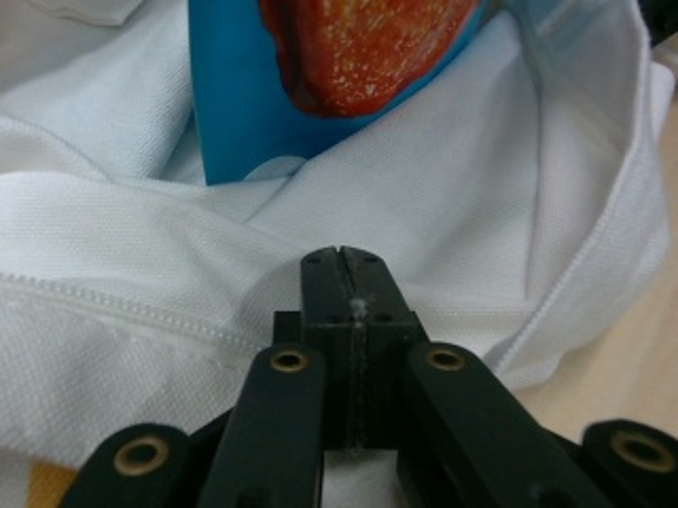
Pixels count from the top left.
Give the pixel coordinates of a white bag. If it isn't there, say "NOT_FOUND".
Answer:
(x=66, y=242)
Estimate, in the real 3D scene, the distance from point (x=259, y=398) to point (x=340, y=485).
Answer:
About 3.0 cm.
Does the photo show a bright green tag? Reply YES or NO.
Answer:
NO.
